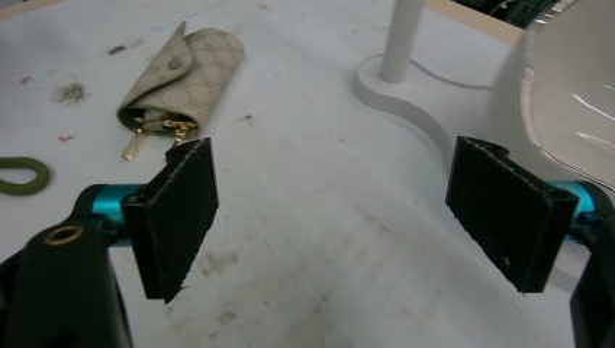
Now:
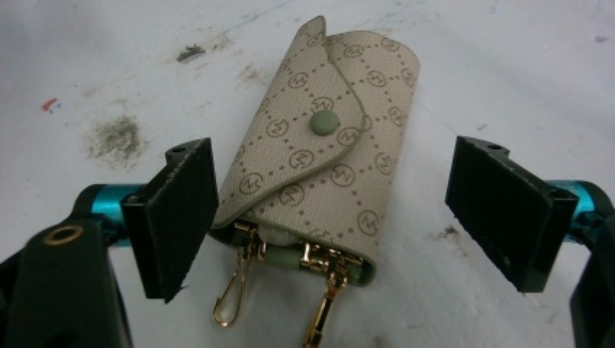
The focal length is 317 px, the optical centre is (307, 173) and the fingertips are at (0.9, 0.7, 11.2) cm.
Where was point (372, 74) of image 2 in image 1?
[207, 46]
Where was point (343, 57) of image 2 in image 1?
[193, 40]
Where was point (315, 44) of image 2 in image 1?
[178, 34]
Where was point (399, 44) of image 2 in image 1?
[228, 33]
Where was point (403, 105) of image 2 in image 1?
[226, 60]
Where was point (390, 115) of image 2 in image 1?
[215, 64]
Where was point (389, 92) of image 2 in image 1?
[216, 54]
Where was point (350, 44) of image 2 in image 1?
[199, 34]
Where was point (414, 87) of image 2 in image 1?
[237, 55]
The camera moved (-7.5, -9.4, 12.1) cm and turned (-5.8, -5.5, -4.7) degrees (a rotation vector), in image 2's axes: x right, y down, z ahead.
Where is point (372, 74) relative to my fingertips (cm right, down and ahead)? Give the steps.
Match in image 1: (207, 46)
Lens distortion: small
Corrected for the turn = (207, 46) rotated by (5.8, 5.5, 4.7) degrees = (248, 4)
Parallax in x = 248 - 372 = -124 px
Pixels from centre = 248 - 307 = -59 px
Depth = (focal length * move right - pixels from centre * move ahead) / parallax = (317 * (-7.5) - (-59) * 12.1) / (-124) = (-2377.5 - (-713.9)) / (-124) = -1663.6 / (-124) = 13.4 cm
Right of the camera = (x - centre x) * depth / focal length = (372 - 307) * 13.4 / 317 = 2.7 cm
Down from the camera = (y - centre y) * depth / focal length = (74 - 173) * 13.4 / 317 = -4.2 cm
From the fingertips = (right, down, depth) - fingertips = (2.7, -4.2, 13.4) - (0.9, 0.7, 11.2) = (1.8, -4.9, 2.2) cm
If I closed now, would that point be between the fingertips? no
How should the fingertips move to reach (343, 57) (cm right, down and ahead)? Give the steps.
Match in image 1: (193, 40)
Lens distortion: small
Corrected for the turn = (193, 40) rotated by (5.8, 5.5, 4.7) degrees = (234, -3)
Parallax in x = 234 - 343 = -109 px
Pixels from centre = 234 - 307 = -73 px
Depth = (focal length * move right - pixels from centre * move ahead) / parallax = (317 * (-7.5) - (-73) * 12.1) / (-109) = (-2377.5 - (-883.3)) / (-109) = -1494.2 / (-109) = 13.7 cm
Right of the camera = (x - centre x) * depth / focal length = (343 - 307) * 13.7 / 317 = 1.6 cm
Down from the camera = (y - centre y) * depth / focal length = (57 - 173) * 13.7 / 317 = -5.0 cm
From the fingertips = (right, down, depth) - fingertips = (1.6, -5.0, 13.7) - (0.9, 0.7, 11.2) = (0.7, -5.7, 2.5) cm
If I closed now, would that point be between the fingertips? no
